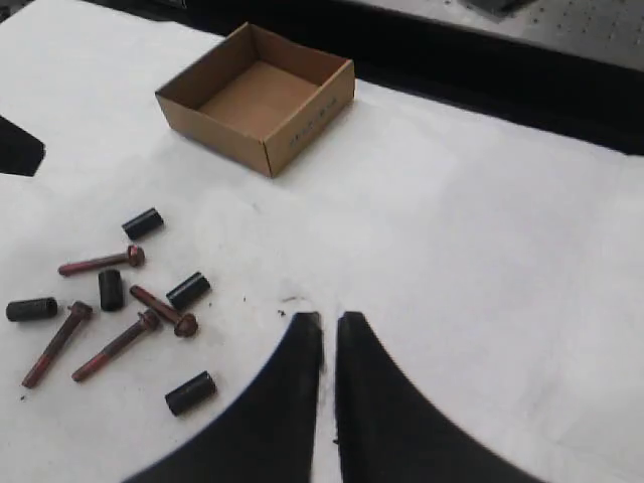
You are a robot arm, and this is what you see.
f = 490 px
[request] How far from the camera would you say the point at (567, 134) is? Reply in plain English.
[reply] Maybe 0.526m.
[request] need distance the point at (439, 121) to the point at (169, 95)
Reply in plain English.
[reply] Looks like 0.292m.
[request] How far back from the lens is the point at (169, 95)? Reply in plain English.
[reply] Looks like 0.531m.
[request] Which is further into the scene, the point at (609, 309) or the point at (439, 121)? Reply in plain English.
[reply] The more distant is the point at (439, 121).
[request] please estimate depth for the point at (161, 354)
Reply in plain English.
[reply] It's 0.398m away.
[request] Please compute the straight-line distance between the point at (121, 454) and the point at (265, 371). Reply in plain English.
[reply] The distance is about 0.330m.
